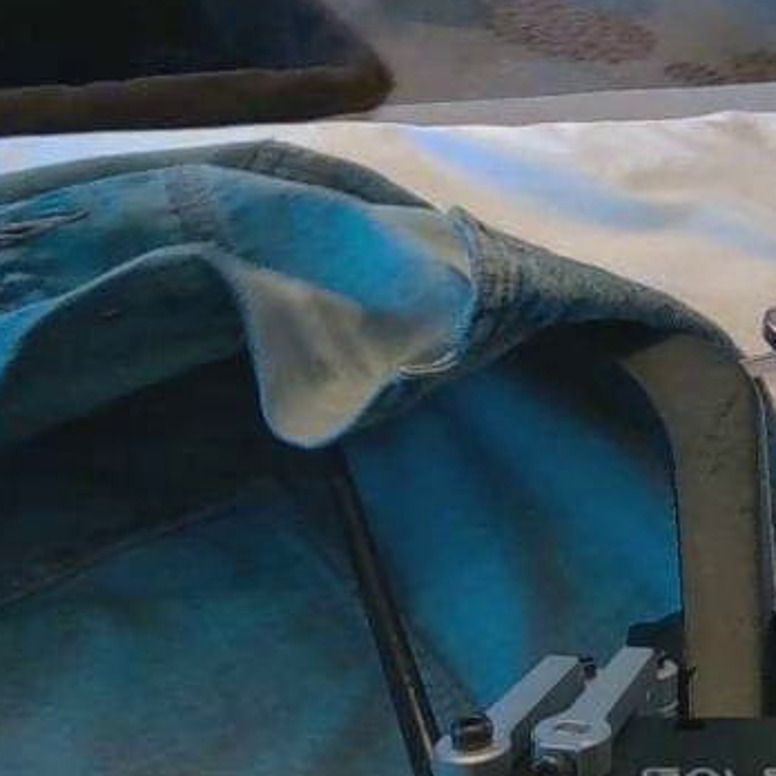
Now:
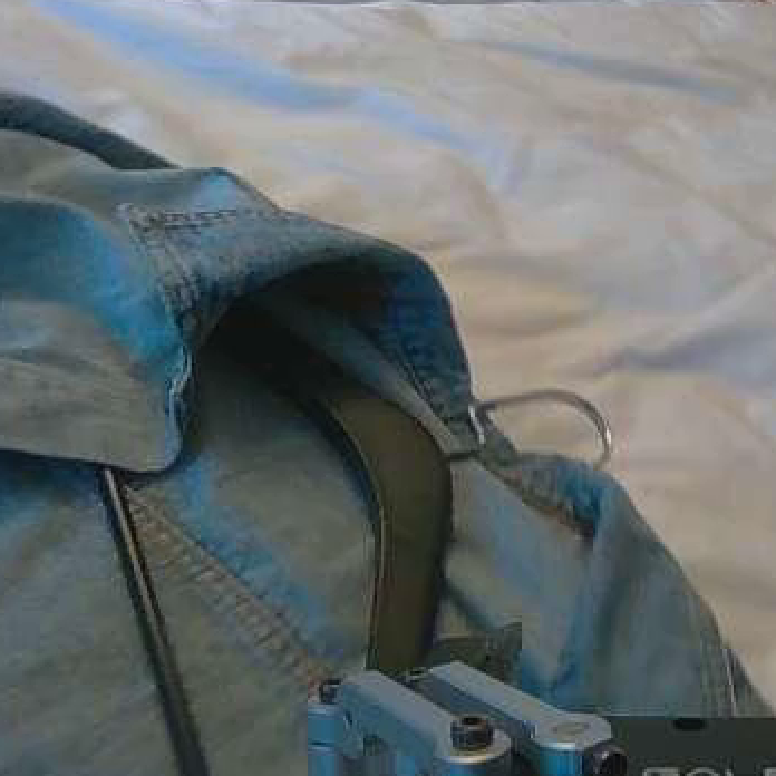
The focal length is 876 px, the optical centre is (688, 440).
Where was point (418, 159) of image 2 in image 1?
[753, 279]
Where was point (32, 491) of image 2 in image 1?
[347, 676]
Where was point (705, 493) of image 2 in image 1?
out of view
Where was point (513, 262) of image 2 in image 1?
out of view
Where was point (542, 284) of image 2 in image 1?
out of view
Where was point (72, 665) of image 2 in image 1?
out of view
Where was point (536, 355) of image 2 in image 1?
out of view
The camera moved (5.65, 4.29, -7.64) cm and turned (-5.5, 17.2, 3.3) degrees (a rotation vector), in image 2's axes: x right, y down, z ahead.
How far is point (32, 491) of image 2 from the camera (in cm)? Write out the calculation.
Match in image 1: (347, 676)
Lens distortion: too large to triangulate
Depth by eye ≈ 33.1 cm
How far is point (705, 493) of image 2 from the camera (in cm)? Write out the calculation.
Match in image 1: out of view, so can't triangulate
Depth by eye ≈ 49.5 cm
